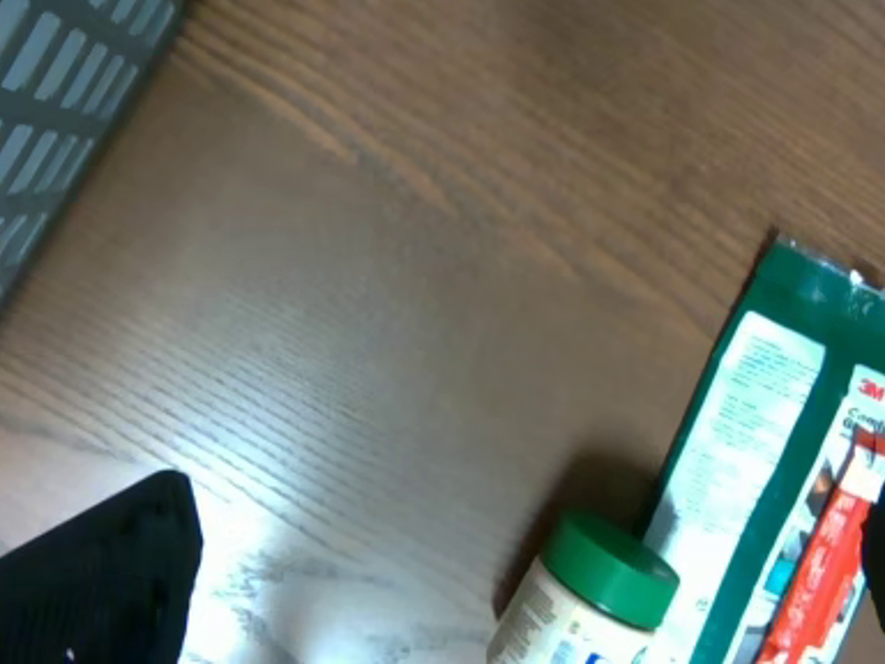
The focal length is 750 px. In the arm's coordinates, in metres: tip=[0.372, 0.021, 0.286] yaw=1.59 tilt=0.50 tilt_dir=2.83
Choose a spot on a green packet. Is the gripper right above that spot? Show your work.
Green packet: pixel (835, 360)
Spot straight below the gripper: (422, 323)
Gap right in the image ≈ 0.224 m
Gap up in the image ≈ -0.020 m
Image right, in the arm's axes = (cos(yaw), sin(yaw)) = (cos(1.59), sin(1.59)) = (-0.019, 1.000)
Image up, in the arm's axes = (-sin(yaw), cos(yaw)) = (-1.000, -0.019)
Move = gap right · image right + gap up · image up = 0.224 · (-0.019, 1.000) + (-0.020) · (-1.000, -0.019) = (0.016, 0.224) m
Goal = tip + move = (0.372, 0.021) + (0.016, 0.224) = (0.388, 0.245) m
Distance to move = √(0.016² + 0.224²) = 0.225 m
Lined up (within 0.02 m)? 0.225 ≥ 0.02, so no
